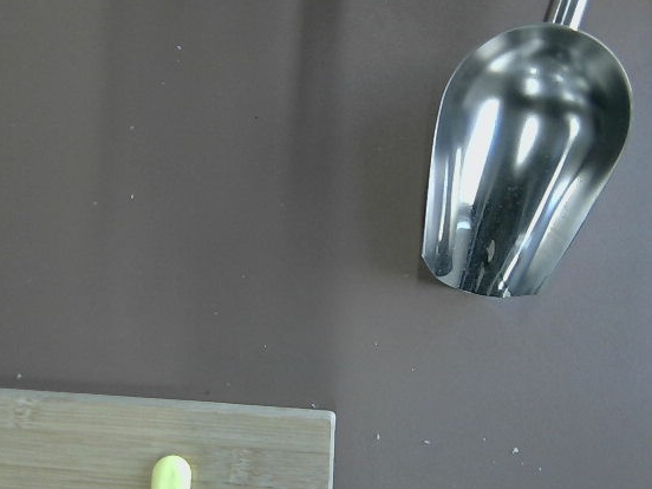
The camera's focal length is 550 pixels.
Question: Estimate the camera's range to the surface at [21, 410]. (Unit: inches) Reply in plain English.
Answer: The distance between the lens and the surface at [21, 410] is 12.9 in.

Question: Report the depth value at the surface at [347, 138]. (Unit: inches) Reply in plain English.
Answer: In camera coordinates, the surface at [347, 138] has a depth of 12.9 in.

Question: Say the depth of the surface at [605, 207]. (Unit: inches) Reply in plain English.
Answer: The picture puts the surface at [605, 207] at a depth of 12.4 in.

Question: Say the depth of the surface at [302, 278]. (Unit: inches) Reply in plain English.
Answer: The range from the camera to the surface at [302, 278] is 13.0 in.

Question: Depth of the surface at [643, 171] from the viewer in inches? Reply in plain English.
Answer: The depth of the surface at [643, 171] is 12.4 in.

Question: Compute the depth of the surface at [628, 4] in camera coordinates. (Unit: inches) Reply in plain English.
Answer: From where the picture was taken, the surface at [628, 4] is about 12.4 in away.

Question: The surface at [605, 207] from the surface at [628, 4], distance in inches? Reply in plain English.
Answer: A string stretched from the surface at [605, 207] to the surface at [628, 4] would measure 4.7 in.

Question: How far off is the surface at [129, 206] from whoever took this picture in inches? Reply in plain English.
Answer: The distance between the camera and the surface at [129, 206] comes out to 13.4 in.

